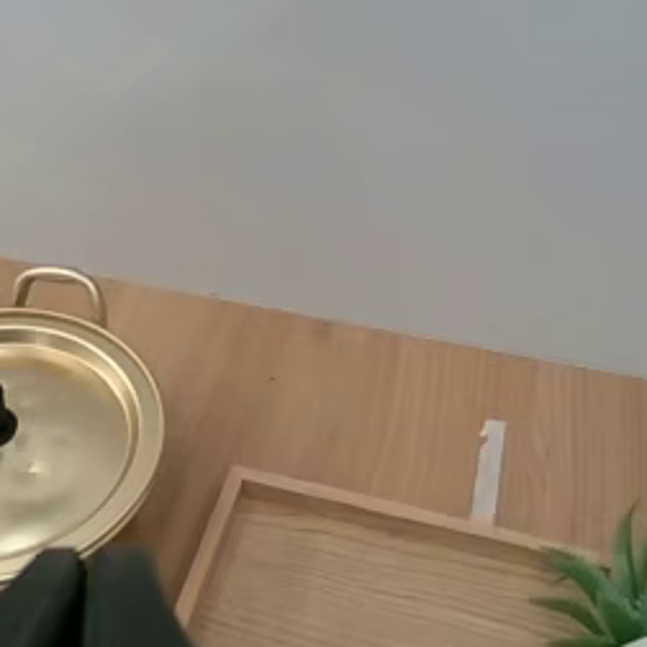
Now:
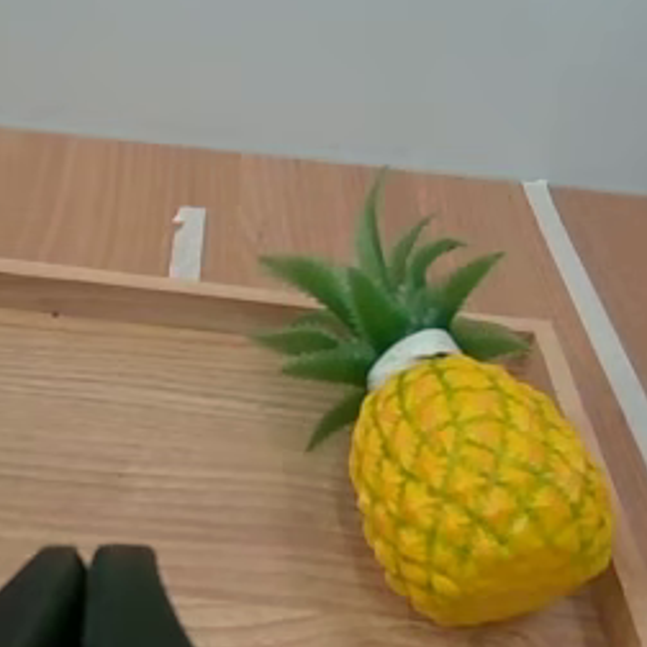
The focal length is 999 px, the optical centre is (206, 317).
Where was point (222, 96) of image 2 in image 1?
[527, 321]
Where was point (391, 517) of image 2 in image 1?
out of view
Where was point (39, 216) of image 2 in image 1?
[379, 424]
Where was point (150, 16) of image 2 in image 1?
[474, 266]
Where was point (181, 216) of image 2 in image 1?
[486, 430]
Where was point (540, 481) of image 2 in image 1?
out of view
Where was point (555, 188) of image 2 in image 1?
out of view
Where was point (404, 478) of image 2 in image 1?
out of view
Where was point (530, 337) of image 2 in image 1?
out of view
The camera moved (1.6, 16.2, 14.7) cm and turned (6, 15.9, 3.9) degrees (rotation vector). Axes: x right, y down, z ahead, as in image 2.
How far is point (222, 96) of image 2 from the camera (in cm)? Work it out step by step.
In image 1: (527, 321)
Lens distortion: small
Corrected for the turn = (527, 321) rotated by (-6, -15.9, -3.9) degrees = (243, 412)
Shift in y = 412 − 96 = 316 px
Pixels from centre = 412 − 317 = 95 px
Depth = (focal length × move down − pixels from centre × move ahead) / shift = (999 × 16.2 − 95 × 14.7) / 316 = (16183.8 − 1396.5) / 316 = 14787.3 / 316 = 46.8 cm
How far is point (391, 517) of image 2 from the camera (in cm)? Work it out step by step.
In image 1: out of view, so can't triangulate
Depth by eye ≈ 24.3 cm
